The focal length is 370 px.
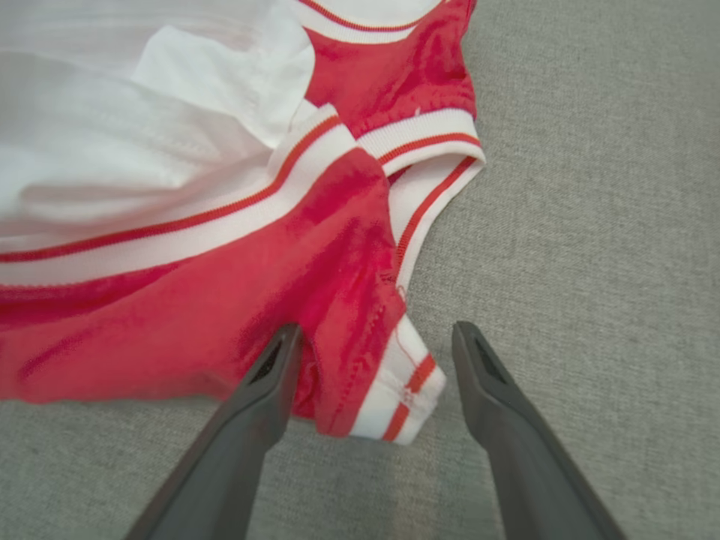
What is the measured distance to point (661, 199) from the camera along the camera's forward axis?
0.14m

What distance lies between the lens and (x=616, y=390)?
0.371ft

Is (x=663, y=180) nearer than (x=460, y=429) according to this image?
No

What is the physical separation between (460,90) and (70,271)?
0.15 metres

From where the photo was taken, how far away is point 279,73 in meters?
0.12

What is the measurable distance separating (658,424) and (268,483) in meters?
0.12

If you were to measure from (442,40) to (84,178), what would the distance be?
128mm

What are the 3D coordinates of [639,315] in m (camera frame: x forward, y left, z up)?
(0.123, -0.096, -0.016)

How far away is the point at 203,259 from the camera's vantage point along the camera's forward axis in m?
0.12

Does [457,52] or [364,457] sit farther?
[457,52]

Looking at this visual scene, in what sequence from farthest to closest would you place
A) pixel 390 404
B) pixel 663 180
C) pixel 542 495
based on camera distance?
pixel 663 180
pixel 390 404
pixel 542 495

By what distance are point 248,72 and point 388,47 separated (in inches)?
2.82

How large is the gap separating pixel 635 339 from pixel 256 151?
0.456ft

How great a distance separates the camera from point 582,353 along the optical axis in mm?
118

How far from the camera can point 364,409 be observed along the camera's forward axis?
0.302ft

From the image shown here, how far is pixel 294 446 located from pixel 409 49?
0.494 ft

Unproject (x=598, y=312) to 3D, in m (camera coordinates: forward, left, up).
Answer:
(0.124, -0.082, -0.015)

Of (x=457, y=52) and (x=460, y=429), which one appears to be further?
(x=457, y=52)

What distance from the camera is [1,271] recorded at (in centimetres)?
11.2

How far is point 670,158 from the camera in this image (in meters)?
0.15

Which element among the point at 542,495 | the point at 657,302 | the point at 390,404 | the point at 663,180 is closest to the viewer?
the point at 542,495

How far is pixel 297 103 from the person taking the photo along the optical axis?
0.396 feet

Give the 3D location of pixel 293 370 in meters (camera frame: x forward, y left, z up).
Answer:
(0.093, 0.017, -0.026)
